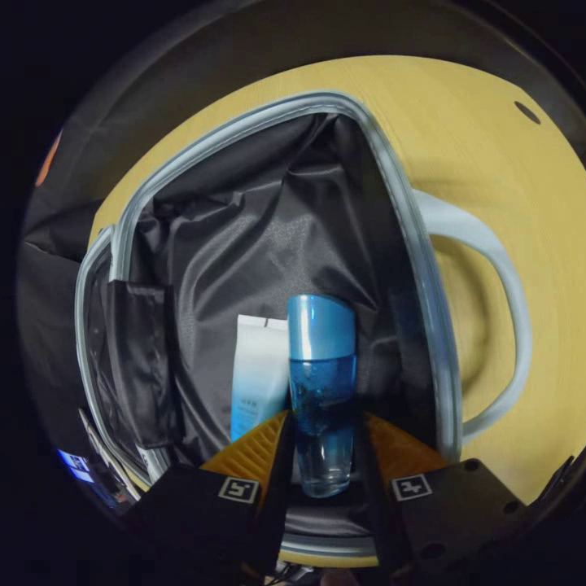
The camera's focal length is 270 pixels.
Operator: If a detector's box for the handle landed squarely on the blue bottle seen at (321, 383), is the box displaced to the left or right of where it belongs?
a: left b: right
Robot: a
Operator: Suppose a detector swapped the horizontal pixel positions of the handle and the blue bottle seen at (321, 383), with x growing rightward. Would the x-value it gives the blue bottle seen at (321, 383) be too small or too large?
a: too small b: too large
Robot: b
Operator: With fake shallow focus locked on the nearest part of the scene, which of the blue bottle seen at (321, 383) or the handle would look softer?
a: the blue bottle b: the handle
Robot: b
